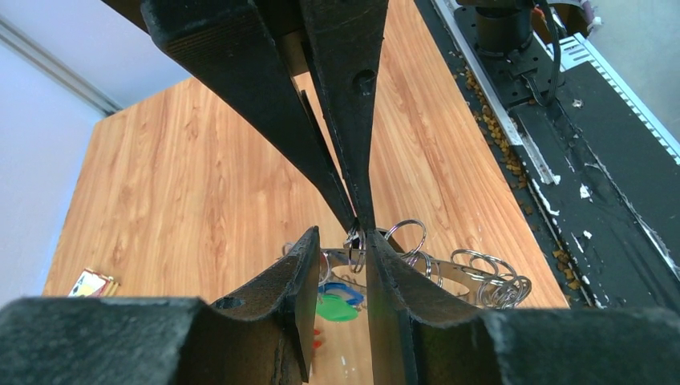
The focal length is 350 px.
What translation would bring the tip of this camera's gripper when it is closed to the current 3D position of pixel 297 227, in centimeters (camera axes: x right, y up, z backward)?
(-5.9, -2.2, -28.6)

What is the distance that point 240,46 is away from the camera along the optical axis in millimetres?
78

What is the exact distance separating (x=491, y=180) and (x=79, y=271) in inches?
24.37

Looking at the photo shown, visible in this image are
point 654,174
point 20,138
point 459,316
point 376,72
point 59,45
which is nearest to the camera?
point 459,316

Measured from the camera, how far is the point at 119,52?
70.0 centimetres

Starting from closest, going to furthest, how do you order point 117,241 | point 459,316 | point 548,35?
point 459,316, point 548,35, point 117,241

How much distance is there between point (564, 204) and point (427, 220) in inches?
5.22

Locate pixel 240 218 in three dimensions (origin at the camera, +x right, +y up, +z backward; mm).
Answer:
(-146, -31, -476)

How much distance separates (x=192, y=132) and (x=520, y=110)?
0.52 m

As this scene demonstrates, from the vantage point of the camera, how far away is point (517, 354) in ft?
0.10

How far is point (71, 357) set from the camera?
0.03 metres

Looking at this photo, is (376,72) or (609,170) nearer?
(376,72)

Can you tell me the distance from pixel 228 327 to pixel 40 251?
73.8 cm

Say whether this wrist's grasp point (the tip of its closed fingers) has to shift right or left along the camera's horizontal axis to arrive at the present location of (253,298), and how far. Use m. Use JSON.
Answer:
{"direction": "left", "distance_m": 0.019}

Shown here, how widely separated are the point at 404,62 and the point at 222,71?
18.36 inches

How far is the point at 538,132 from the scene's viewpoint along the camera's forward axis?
38.0 cm

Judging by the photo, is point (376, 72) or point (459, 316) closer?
point (459, 316)

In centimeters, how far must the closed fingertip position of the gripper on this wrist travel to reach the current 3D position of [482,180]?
27.4

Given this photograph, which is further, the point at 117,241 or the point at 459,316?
the point at 117,241

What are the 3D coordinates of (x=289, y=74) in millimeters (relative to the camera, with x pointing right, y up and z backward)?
(-16, 33, -95)

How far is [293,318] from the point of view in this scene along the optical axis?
0.08m

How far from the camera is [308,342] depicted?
10.9cm

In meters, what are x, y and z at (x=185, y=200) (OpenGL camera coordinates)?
(-0.248, -0.007, -0.534)

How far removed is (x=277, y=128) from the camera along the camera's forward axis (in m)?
0.11

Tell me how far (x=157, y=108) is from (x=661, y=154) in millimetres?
780

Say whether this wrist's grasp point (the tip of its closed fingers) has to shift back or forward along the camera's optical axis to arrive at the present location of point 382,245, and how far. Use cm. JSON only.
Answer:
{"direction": "back", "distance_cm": 2.3}

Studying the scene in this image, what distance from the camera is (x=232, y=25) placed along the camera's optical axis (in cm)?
7.3
